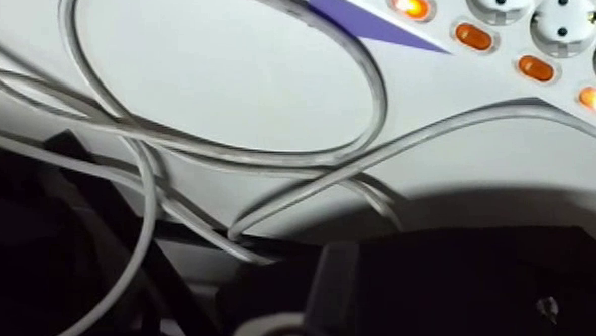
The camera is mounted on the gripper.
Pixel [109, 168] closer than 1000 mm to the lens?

Yes

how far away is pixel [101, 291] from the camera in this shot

61.7 cm

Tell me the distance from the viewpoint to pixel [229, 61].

52.1 cm

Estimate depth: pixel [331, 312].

12.7 cm

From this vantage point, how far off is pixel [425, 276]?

46.0 cm

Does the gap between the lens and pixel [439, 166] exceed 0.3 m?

Yes

